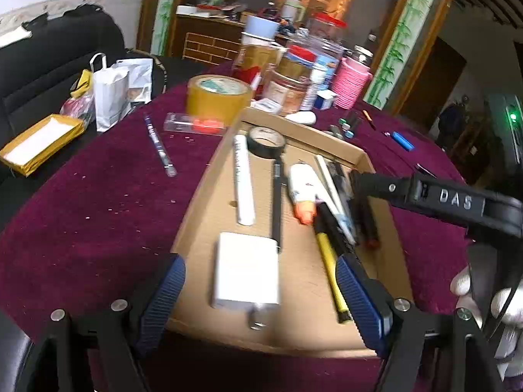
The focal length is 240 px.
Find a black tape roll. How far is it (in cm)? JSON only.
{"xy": [265, 142], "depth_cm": 31.8}
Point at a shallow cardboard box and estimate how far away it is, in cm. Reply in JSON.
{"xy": [304, 326], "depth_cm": 16.5}
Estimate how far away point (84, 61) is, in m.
0.746
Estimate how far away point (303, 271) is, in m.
0.204
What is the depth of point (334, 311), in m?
0.181
